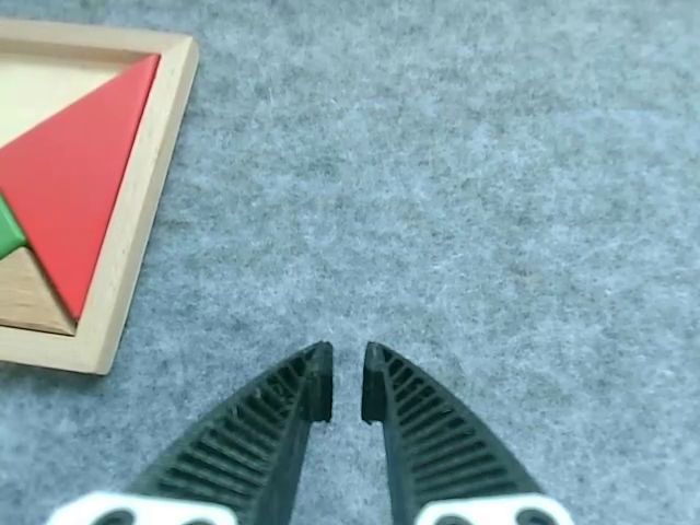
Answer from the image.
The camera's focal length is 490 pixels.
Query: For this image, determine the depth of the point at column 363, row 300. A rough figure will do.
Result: 16 cm
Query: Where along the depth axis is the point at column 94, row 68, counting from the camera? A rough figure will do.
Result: 18 cm
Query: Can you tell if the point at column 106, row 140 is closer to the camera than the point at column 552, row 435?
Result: no
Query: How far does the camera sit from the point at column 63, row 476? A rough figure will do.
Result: 14 cm
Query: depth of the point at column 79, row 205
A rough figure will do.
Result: 16 cm
